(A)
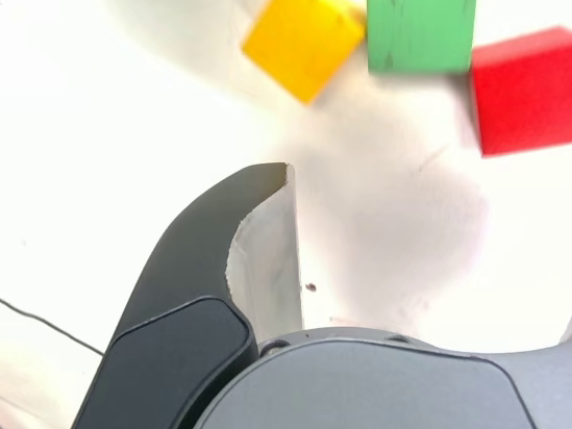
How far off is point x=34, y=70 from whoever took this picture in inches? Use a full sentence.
By my estimate, point x=34, y=70 is 10.3 in from the camera.
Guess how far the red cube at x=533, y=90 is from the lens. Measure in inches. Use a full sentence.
Looking through the camera, the red cube at x=533, y=90 is about 6.0 in away.
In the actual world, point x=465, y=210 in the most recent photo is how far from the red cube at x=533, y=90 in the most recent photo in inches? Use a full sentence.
From point x=465, y=210 in the most recent photo to the red cube at x=533, y=90 in the most recent photo it is 3.5 in.
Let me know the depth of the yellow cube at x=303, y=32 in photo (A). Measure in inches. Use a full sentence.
Along the camera's viewing axis, the yellow cube at x=303, y=32 in photo (A) is 6.5 in out.
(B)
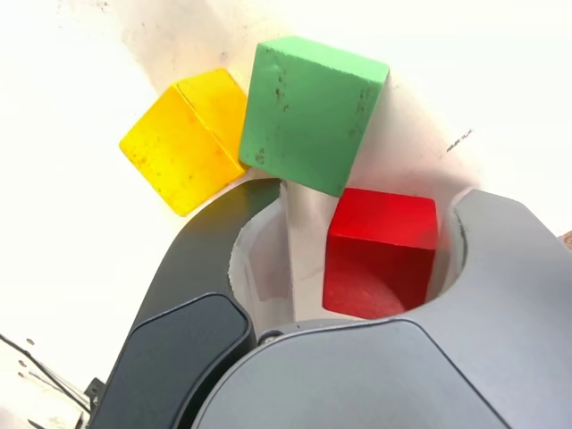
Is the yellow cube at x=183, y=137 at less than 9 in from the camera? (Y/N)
Y.
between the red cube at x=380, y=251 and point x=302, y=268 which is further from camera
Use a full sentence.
When the red cube at x=380, y=251 and point x=302, y=268 are compared by camera distance, the farther is point x=302, y=268.
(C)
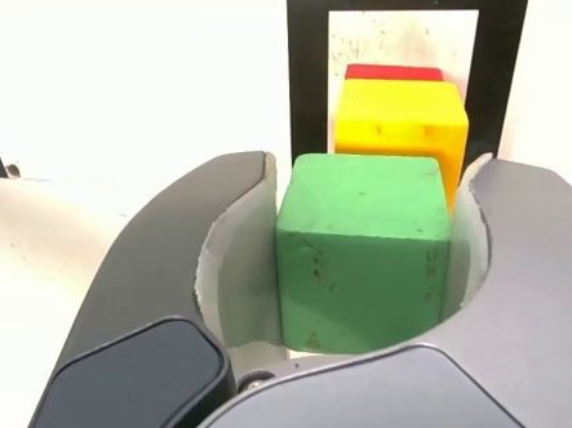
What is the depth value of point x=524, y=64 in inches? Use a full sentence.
From the viewpoint of this photo, point x=524, y=64 is 8.4 in away.
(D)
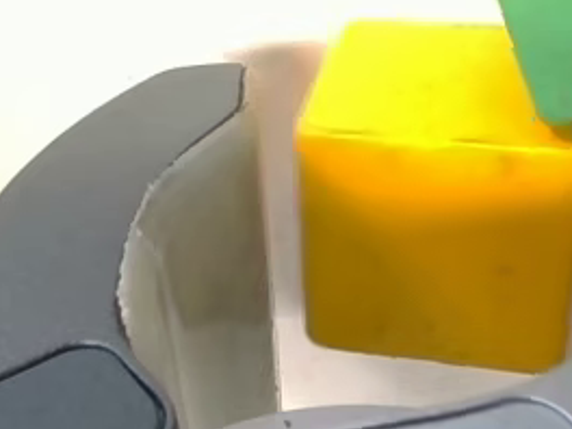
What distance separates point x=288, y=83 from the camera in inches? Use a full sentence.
Along the camera's viewing axis, point x=288, y=83 is 6.2 in out.
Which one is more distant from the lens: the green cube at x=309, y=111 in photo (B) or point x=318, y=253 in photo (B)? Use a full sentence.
Comparing how far the green cube at x=309, y=111 in photo (B) and point x=318, y=253 in photo (B) are from the camera, the farther is point x=318, y=253 in photo (B).
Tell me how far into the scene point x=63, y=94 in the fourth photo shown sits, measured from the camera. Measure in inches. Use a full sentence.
Point x=63, y=94 in the fourth photo shown is at a depth of 6.7 in.
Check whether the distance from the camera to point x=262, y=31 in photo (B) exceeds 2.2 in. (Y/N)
Y.
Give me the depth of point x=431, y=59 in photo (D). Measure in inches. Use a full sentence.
The depth of point x=431, y=59 in photo (D) is 4.9 in.
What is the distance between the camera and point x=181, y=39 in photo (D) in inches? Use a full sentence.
Point x=181, y=39 in photo (D) appears at a camera distance of 6.2 in.
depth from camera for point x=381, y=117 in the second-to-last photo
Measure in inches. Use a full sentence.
Point x=381, y=117 in the second-to-last photo has a depth from the camera of 6.0 in.
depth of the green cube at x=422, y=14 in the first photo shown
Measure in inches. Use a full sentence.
From where the picture was taken, the green cube at x=422, y=14 in the first photo shown is about 5.9 in away.
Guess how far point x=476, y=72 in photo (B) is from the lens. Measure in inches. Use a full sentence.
The distance from the camera to point x=476, y=72 in photo (B) comes out to 4.9 in.
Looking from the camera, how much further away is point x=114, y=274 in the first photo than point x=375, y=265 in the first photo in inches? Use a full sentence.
The depth gap between point x=375, y=265 in the first photo and the farther point x=114, y=274 in the first photo is 3.1 in.
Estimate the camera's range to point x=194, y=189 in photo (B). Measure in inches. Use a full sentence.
Point x=194, y=189 in photo (B) lies at roughly 5.4 in from the camera.
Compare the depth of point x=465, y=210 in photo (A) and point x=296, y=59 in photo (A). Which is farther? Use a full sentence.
Comparing point x=465, y=210 in photo (A) with point x=296, y=59 in photo (A), the object at greater depth is point x=465, y=210 in photo (A).
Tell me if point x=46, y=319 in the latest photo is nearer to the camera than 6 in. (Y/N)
Y.
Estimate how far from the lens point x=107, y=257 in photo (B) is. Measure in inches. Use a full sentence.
Point x=107, y=257 in photo (B) is at a depth of 9.5 in.
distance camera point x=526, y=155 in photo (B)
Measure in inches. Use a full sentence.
Point x=526, y=155 in photo (B) lies at roughly 5.2 in from the camera.
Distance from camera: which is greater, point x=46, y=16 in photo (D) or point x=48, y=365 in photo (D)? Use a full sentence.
Of point x=46, y=16 in photo (D) and point x=48, y=365 in photo (D), the one farther from the camera is point x=46, y=16 in photo (D).
